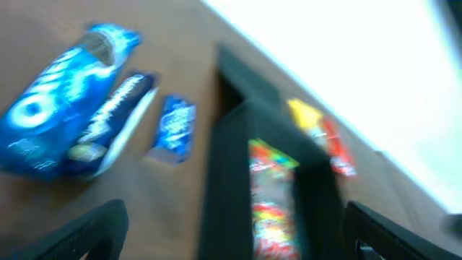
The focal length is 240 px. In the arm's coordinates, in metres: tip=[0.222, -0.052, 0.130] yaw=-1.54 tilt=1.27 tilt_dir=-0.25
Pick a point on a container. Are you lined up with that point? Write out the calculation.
Container: at (234, 181)
Where the gripper would land if lowered vertically: below the picture
Offset right in the picture ≈ 0.081 m
Offset up in the picture ≈ 0.079 m
Picture right, in the arm's axes = (cos(yaw), sin(yaw)) = (cos(-1.54), sin(-1.54)) = (0.031, -1.000)
Picture up, in the arm's axes = (-sin(yaw), cos(yaw)) = (1.000, 0.031)
Move = offset right × picture right + offset up × picture up = 0.081 × (0.031, -1.000) + 0.079 × (1.000, 0.031) = (0.082, -0.079) m
New position = tip + move = (0.222, -0.052) + (0.082, -0.079) = (0.304, -0.131) m
Length of the move = √(0.082² + (-0.079)²) = 0.114 m
Lined up (within 0.02 m)? 0.114 ≥ 0.02, so no
